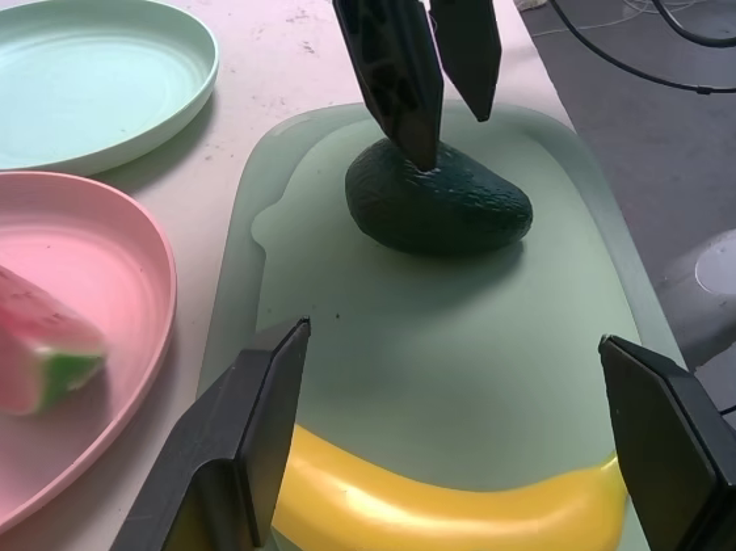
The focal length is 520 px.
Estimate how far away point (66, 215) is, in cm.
26.4
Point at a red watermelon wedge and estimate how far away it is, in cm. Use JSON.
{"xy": [49, 350], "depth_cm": 19.1}
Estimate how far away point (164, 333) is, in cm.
21.0
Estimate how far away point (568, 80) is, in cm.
173.2
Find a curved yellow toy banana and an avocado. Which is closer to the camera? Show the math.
Curved yellow toy banana: pixel (343, 504), depth ≈ 16.3 cm
Avocado: pixel (457, 209), depth ≈ 24.2 cm
Depths: 16.3 < 24.2
Answer: curved yellow toy banana
